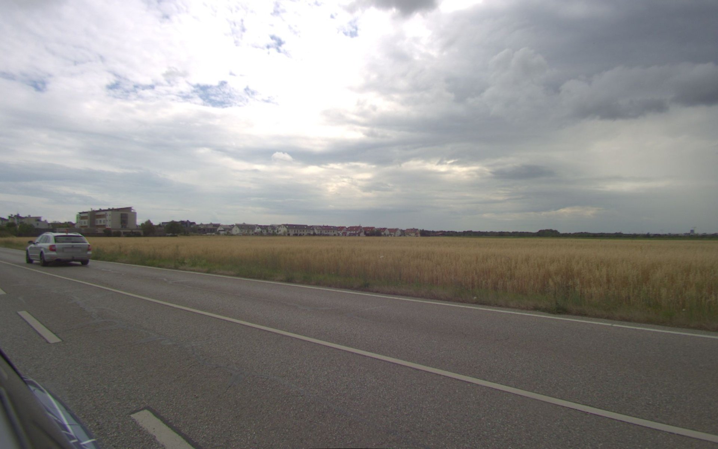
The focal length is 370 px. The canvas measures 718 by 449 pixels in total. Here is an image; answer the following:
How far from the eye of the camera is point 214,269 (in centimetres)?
1491

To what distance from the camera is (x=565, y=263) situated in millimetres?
9018

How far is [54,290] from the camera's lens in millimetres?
9568

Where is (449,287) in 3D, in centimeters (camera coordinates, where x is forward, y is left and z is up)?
(955, -246, -160)

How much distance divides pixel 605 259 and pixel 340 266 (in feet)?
22.7

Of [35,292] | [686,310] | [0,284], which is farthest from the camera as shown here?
[0,284]

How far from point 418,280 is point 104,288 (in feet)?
27.8

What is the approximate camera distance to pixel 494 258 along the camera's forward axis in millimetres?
10327

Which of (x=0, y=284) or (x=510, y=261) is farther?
(x=0, y=284)

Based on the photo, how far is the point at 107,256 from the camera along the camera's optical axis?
2191 cm

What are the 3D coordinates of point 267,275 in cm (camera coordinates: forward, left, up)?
(1247, 288, -168)

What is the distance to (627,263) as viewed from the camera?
8009mm

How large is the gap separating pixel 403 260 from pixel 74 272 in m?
13.0

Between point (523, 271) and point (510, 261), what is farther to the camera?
point (510, 261)

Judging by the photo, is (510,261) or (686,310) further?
(510,261)

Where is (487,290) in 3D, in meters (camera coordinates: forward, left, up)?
(8.82, -3.18, -1.54)

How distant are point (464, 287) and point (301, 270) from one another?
210 inches

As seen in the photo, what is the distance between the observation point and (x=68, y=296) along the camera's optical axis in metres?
8.67

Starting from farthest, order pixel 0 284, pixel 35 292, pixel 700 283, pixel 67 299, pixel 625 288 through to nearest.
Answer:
pixel 0 284 → pixel 35 292 → pixel 67 299 → pixel 625 288 → pixel 700 283

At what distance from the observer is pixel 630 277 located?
7.64 meters

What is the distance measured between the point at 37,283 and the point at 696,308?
614 inches

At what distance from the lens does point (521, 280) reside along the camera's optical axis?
9159mm

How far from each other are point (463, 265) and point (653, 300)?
417 centimetres
